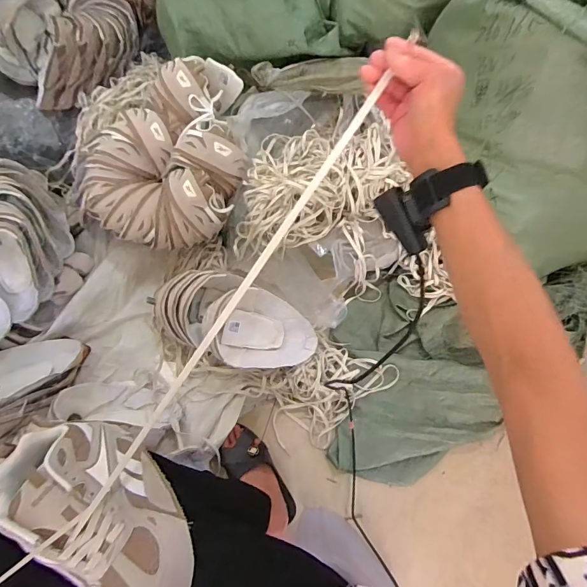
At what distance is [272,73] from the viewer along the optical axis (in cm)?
88.0

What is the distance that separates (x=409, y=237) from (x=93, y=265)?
2.683 feet

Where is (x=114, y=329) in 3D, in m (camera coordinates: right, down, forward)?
(-0.430, 0.087, 0.877)

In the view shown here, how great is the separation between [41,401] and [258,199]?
0.598 meters

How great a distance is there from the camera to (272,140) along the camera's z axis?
0.816m

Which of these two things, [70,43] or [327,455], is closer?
[327,455]

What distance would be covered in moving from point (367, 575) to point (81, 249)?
2.983ft

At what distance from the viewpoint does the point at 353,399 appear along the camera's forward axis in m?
0.795

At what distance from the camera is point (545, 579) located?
0.572 feet

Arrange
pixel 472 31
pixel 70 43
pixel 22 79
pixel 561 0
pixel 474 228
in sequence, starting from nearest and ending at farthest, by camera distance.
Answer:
pixel 474 228
pixel 561 0
pixel 472 31
pixel 70 43
pixel 22 79

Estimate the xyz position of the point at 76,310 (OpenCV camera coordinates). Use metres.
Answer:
(-0.509, 0.040, 0.855)

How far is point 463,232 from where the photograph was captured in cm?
29.1

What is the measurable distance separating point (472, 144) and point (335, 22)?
0.516m

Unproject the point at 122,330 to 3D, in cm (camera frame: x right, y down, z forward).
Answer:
(-40.8, 8.7, 86.9)

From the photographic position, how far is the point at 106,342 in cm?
86.9

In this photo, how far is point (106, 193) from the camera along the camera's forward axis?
0.815 meters

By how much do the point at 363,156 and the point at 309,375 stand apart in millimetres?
486

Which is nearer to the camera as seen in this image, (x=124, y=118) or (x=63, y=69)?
(x=124, y=118)

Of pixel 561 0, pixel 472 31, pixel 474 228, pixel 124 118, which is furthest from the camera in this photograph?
pixel 124 118

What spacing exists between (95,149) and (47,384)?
1.643 feet

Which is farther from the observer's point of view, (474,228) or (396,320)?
(396,320)

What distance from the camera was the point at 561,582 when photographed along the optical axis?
0.168 metres

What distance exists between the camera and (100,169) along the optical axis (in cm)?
79.5
